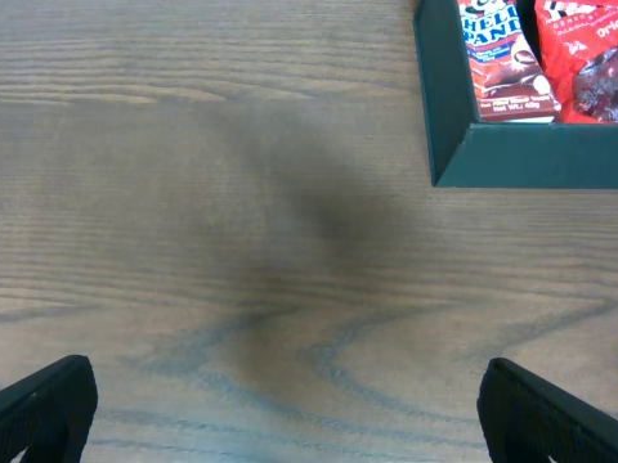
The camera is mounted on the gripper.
The TCP must translate sideways to align with the box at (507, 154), by 148 mm right.
The planar move that aligns the end effector with the red snack bag at (599, 55) is 238 mm right and 55 mm up.
From where the picture was taken, the box is about 274 mm away.
